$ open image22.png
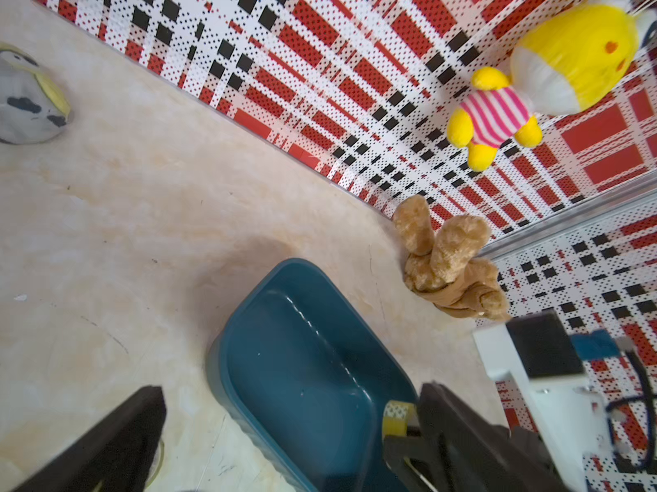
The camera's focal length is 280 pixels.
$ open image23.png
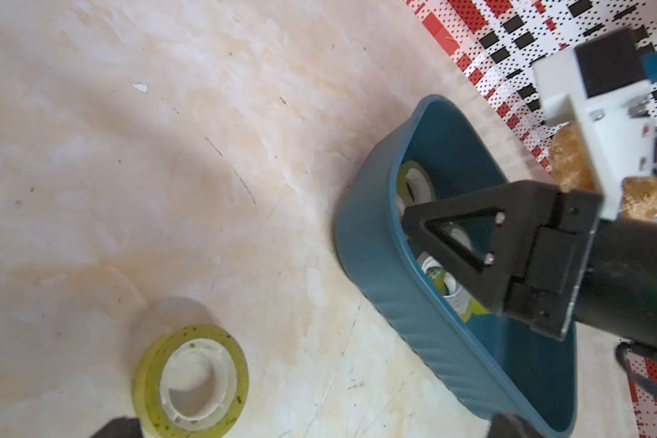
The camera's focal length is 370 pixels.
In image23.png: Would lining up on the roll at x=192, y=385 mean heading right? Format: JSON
{"estimate": false}
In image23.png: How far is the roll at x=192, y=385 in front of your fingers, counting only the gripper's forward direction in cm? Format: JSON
{"estimate_cm": 6.4}
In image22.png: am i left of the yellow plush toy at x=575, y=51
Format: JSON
{"estimate": true}
